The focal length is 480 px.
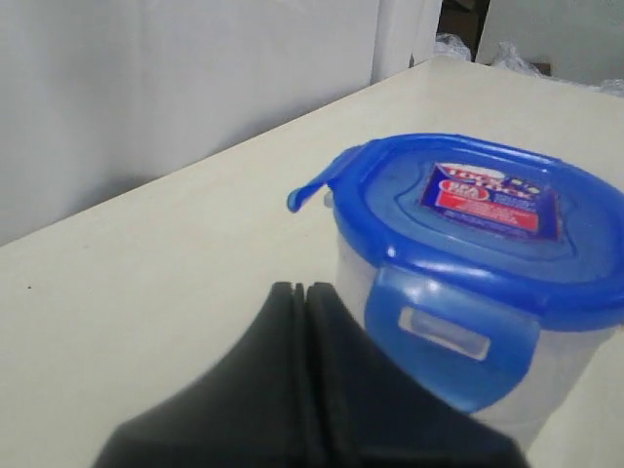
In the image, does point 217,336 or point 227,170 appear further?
point 227,170

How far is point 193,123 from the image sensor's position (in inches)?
19.28

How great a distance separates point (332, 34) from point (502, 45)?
3.518ft

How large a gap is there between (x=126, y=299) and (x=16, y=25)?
0.644ft

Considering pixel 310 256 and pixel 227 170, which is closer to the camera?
pixel 310 256

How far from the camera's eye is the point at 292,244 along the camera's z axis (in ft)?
1.295

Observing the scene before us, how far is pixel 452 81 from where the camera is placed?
32.35 inches

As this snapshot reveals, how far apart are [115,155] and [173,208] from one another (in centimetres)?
6.9

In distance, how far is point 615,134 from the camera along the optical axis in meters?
0.670

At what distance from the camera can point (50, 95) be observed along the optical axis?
358 mm

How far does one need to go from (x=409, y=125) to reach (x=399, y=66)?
24.2 centimetres

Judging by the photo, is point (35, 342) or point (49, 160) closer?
point (35, 342)

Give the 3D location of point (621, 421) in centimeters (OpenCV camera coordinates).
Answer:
(17.8, 12.0, 27.6)

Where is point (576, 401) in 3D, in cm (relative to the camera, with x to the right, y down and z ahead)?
(15.7, 11.1, 28.6)

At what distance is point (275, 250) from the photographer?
387 millimetres

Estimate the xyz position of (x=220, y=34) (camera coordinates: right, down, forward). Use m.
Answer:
(-0.088, -0.176, 0.477)

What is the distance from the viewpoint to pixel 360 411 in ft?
0.209

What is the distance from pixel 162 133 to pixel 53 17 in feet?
0.463

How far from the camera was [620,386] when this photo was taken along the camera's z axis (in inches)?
11.73

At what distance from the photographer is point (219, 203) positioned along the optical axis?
1.444 ft

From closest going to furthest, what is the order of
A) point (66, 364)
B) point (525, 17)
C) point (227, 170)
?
point (66, 364)
point (227, 170)
point (525, 17)

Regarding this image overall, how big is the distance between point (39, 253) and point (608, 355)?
1.329 ft

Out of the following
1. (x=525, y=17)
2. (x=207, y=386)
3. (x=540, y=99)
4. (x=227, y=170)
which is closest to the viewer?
(x=207, y=386)
